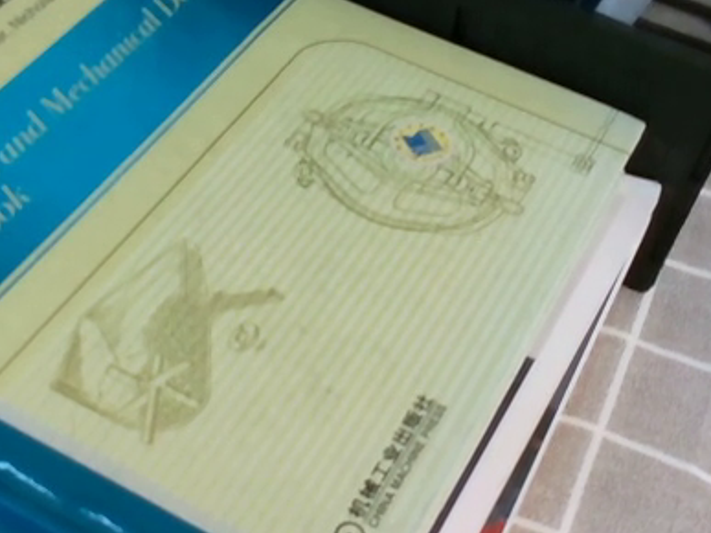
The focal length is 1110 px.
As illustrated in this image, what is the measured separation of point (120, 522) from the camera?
0.722ft

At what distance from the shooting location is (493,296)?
0.881 ft

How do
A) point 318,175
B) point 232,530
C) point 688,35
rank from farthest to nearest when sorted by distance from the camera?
point 688,35 > point 318,175 > point 232,530

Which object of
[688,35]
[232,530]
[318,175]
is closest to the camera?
[232,530]

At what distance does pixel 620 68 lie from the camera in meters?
0.309

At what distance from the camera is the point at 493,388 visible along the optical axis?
0.252 m

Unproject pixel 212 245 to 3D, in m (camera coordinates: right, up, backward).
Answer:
(-0.035, 0.005, -0.268)

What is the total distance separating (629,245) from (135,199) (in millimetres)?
140

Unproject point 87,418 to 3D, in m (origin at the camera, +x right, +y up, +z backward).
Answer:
(-0.057, -0.032, -0.233)

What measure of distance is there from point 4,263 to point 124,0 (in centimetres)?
10.1

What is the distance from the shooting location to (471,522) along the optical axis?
25.5 centimetres

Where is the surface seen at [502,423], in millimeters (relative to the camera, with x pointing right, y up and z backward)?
(36, -38, -270)

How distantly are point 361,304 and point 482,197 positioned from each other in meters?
0.049

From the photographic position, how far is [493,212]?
28.6 cm

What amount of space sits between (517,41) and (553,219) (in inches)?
2.36

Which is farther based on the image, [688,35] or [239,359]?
[688,35]

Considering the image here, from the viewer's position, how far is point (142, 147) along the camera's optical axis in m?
0.286

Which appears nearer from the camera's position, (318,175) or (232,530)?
(232,530)

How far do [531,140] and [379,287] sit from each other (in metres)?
0.069

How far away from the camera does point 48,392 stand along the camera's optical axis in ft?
0.775

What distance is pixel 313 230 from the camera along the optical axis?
0.901 feet

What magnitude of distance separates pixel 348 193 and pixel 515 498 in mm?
86

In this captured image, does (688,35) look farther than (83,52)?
Yes
